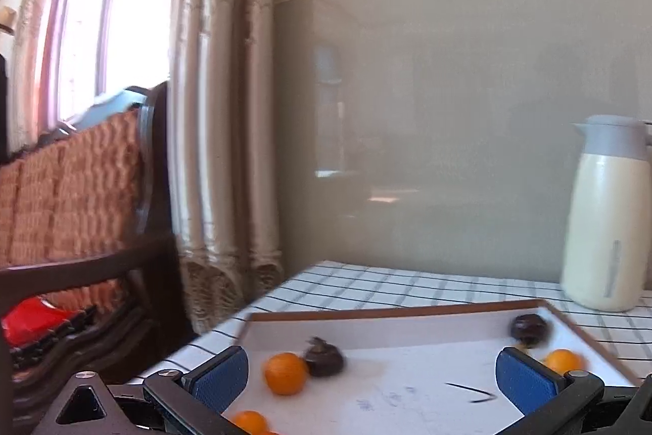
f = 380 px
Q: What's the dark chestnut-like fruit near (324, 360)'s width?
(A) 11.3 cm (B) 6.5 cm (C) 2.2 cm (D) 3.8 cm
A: D
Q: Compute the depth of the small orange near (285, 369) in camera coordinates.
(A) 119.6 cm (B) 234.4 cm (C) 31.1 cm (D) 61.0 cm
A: C
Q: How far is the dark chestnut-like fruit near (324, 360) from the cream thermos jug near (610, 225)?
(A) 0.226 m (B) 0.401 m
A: B
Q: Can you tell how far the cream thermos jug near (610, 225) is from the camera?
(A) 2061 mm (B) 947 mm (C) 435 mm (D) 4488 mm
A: C
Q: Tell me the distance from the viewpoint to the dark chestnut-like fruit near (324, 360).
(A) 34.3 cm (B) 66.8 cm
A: A
